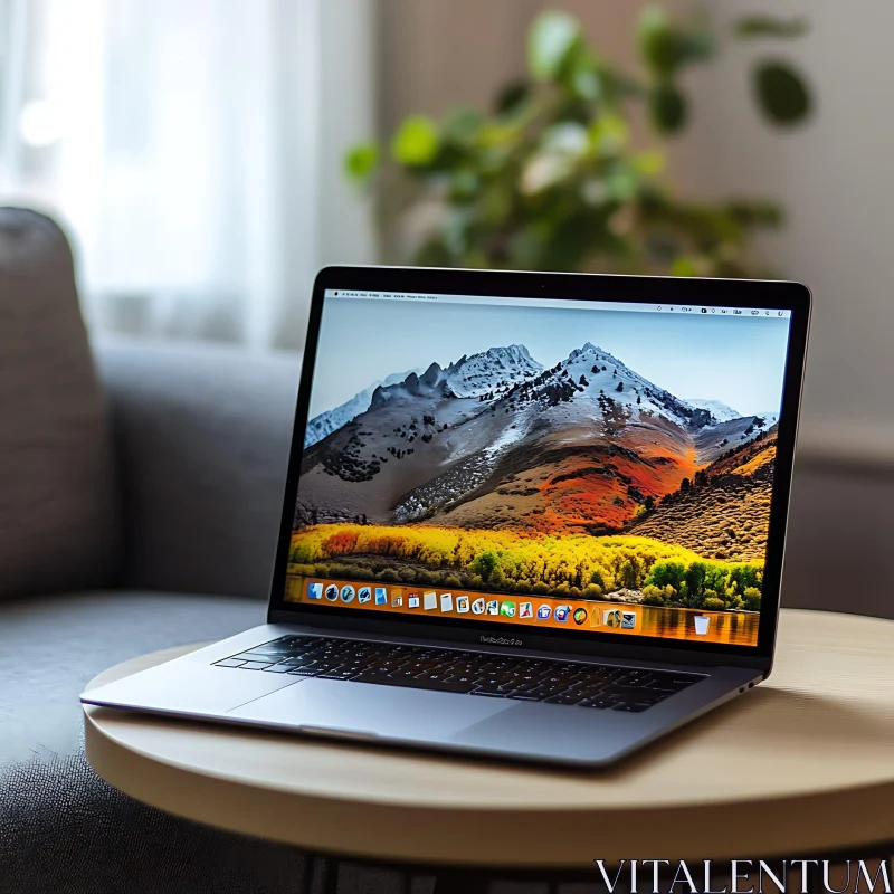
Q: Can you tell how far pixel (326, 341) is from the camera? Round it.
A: It's 1.16 m away.
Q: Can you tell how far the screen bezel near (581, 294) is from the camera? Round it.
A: It's 1.11 m away.
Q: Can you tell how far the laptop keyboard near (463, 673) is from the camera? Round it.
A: It's 1.02 m away.
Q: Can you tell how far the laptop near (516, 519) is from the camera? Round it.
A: It's 1.10 m away.
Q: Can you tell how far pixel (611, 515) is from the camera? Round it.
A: It's 1.08 m away.
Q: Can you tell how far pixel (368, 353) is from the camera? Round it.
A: It's 1.15 m away.
